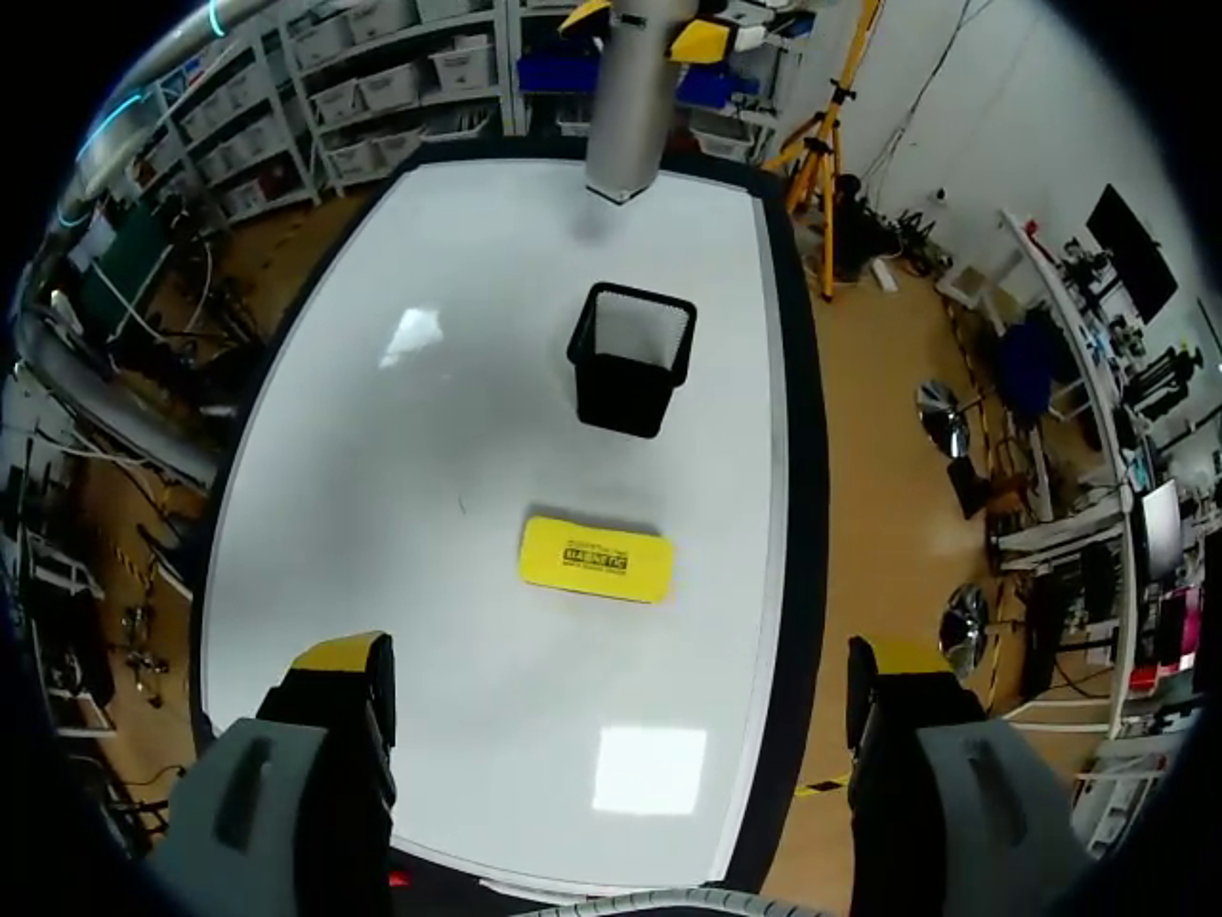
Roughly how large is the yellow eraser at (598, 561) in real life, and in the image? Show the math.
True size ≈ 10.9 cm
Edge pixels: (522, 549), (671, 573)
Size in the image = √((671 - 522)² + (573 - 549)²) = 151 px
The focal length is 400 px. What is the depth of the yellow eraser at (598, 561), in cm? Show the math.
Depth = focal length · true size / size in the image = 400 · 10.9 / 151 = 28.9 cm
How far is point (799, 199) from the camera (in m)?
1.475
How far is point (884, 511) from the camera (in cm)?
119.8
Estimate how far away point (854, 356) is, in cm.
141.3
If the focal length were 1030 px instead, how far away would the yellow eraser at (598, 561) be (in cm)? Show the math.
Depth = focal length · true size / size in the image = 1030 · 10.9 / 151 = 74.4 cm
